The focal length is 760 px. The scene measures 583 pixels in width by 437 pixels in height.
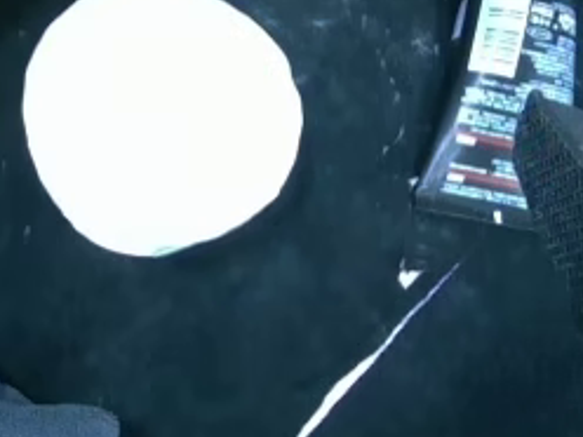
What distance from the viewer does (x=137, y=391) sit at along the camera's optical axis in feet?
0.925

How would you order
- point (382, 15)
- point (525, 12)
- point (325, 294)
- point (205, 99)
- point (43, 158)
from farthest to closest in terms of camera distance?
point (382, 15)
point (525, 12)
point (325, 294)
point (205, 99)
point (43, 158)

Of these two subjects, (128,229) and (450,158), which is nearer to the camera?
(128,229)

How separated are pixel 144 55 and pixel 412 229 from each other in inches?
5.50

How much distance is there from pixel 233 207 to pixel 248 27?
72 mm

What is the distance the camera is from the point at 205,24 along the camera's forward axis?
0.932 ft

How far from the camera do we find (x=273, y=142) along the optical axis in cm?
28.8

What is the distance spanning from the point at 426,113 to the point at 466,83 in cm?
2.4

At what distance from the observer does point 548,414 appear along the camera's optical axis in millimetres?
337

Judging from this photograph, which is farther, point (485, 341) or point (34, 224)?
point (485, 341)

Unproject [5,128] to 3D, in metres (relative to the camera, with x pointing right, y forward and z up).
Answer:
(-0.114, 0.288, 0.036)

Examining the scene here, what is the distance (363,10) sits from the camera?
0.361 m

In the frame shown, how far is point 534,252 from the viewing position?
14.09 inches

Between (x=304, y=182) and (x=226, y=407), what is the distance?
98 mm

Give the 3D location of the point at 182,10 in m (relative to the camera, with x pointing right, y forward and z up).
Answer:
(-0.042, 0.281, 0.079)

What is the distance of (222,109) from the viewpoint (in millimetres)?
282

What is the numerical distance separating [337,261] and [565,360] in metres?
0.107

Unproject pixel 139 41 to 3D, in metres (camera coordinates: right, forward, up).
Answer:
(-0.056, 0.273, 0.066)

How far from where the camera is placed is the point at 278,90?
0.958 ft

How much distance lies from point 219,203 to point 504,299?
0.141m

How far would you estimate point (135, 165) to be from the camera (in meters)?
0.266

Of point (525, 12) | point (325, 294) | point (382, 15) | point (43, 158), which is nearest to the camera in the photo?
point (43, 158)
